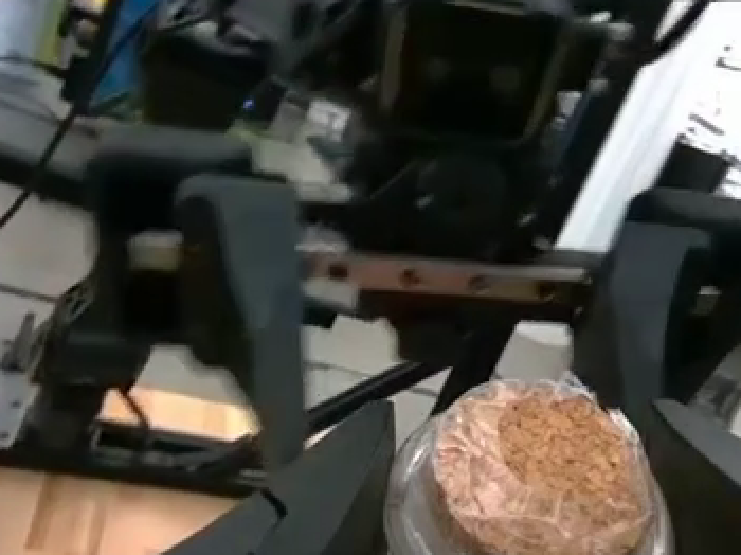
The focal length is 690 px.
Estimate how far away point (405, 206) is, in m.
0.19
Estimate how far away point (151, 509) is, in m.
0.62
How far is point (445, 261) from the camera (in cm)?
19.6
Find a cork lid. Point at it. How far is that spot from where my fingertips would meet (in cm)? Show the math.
Where the fingertips would meet: at (524, 429), depth ≈ 11.0 cm
Cork lid: at (543, 477), depth ≈ 8.4 cm
Forward = object depth - fingertip depth = 8.4 - 11.0 = -2.6 cm
Right of the fingertips ≈ 0.0 cm
Down from the fingertips ≈ 0.2 cm
Total distance = sqrt(forward^2 + right^2 + down^2) = sqrt((-2.6)^2 + 0.0^2 + 0.2^2) = 2.6 cm
